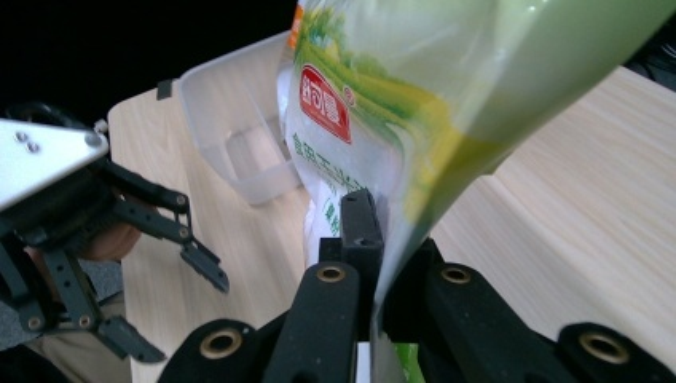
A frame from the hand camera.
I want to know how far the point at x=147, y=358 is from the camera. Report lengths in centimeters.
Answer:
19.2cm
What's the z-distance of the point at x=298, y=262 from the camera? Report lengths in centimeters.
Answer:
31.8cm
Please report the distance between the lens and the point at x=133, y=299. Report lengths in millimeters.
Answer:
319mm
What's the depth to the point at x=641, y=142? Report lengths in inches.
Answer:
13.5in
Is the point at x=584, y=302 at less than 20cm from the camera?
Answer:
no
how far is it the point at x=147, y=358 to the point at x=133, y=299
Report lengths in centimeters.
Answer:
15.3cm
